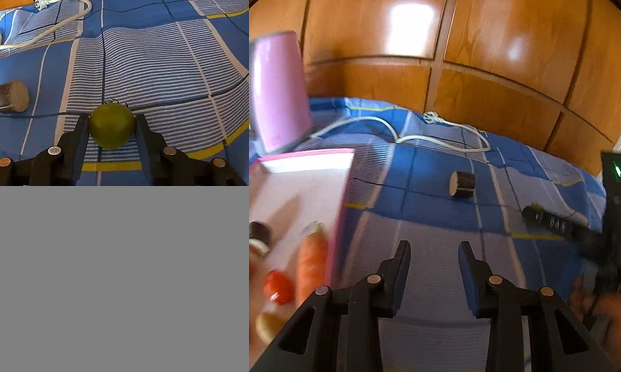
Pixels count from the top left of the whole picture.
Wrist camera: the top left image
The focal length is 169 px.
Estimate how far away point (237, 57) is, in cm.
13.8
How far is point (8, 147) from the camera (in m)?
0.137
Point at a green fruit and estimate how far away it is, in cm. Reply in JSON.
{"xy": [111, 125], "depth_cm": 10.5}
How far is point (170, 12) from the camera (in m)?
0.207
